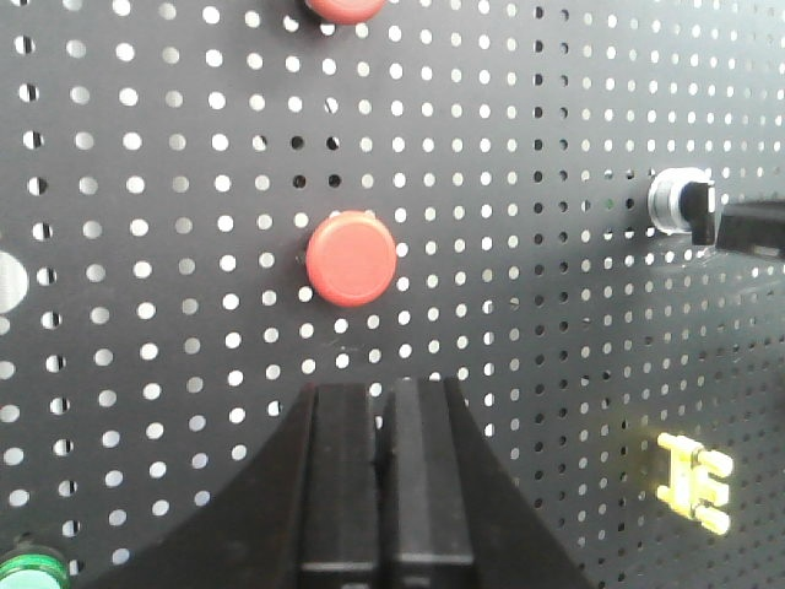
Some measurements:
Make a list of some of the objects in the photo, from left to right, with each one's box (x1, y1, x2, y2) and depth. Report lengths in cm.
1. black perforated board: [0, 0, 785, 588]; 23.3 cm
2. red round knob: [305, 211, 397, 307]; 25.0 cm
3. yellow plastic bracket: [656, 433, 733, 535]; 33.8 cm

